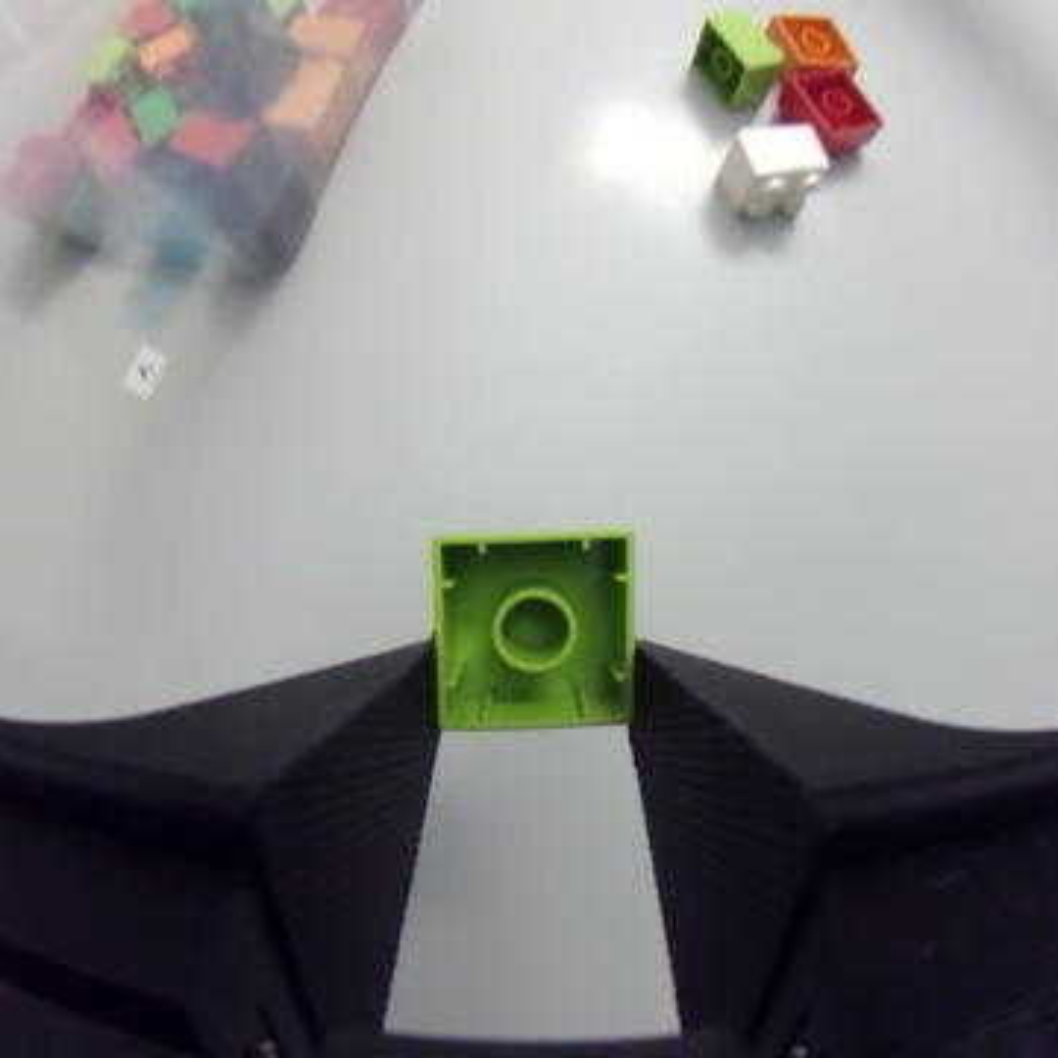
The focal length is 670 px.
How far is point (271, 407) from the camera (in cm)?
22.3
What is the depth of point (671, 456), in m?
0.223
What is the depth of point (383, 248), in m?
0.231
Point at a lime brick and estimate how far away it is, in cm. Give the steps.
Location: (536, 624)
Edge pixels: (529, 535), (535, 726)
Size in the image = √((535 - 529)² + (726 - 535)²) = 191 px
Actual size ≈ 3.1 cm
Depth = focal length · actual size / size in the image = 670 · 3.1 / 191 = 10.9 cm
